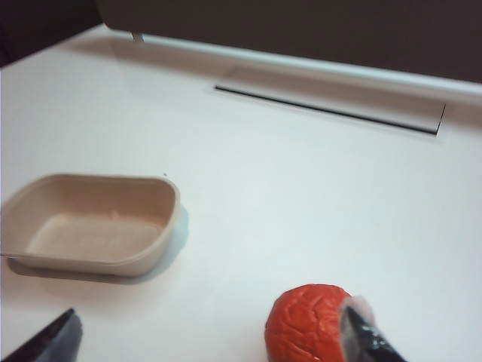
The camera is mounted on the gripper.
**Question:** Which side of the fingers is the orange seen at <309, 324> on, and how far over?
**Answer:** Right by 4.8cm.

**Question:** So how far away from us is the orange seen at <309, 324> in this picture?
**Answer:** 21.8cm.

